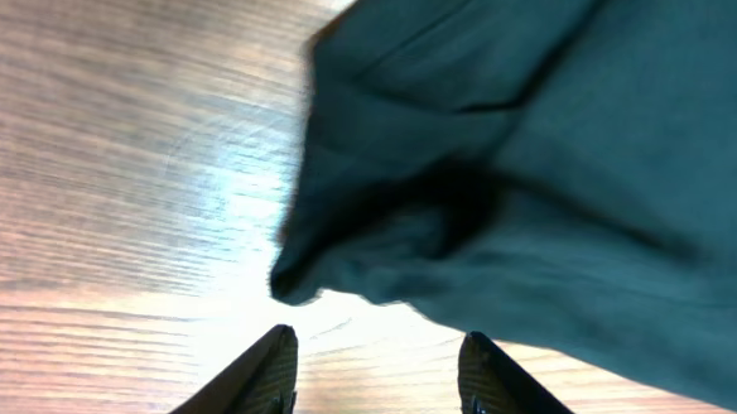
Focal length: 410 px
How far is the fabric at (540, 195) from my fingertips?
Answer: 98 mm
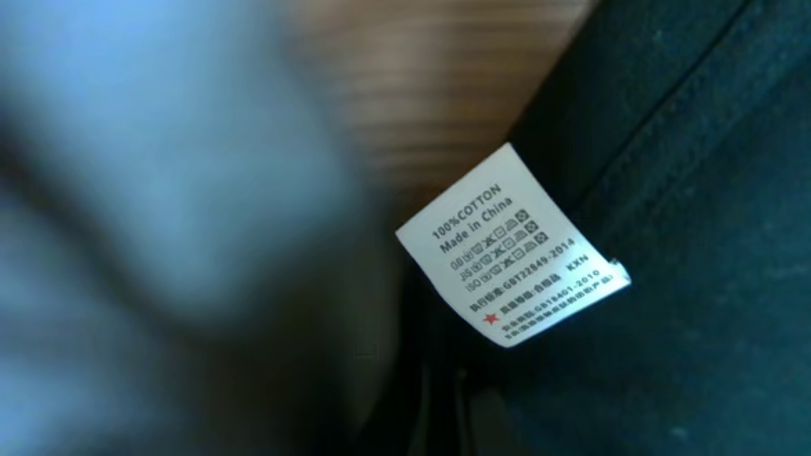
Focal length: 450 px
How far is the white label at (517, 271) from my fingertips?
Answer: 27 mm
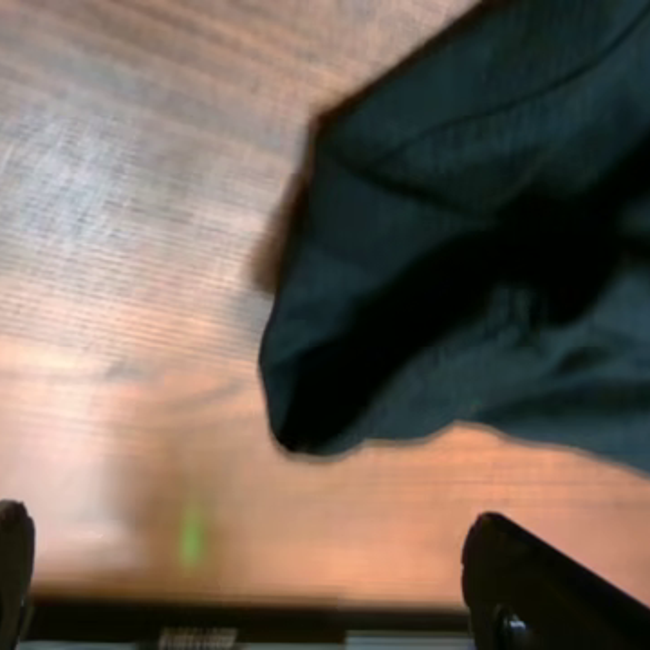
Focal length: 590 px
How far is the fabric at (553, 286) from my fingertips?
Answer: 120 mm
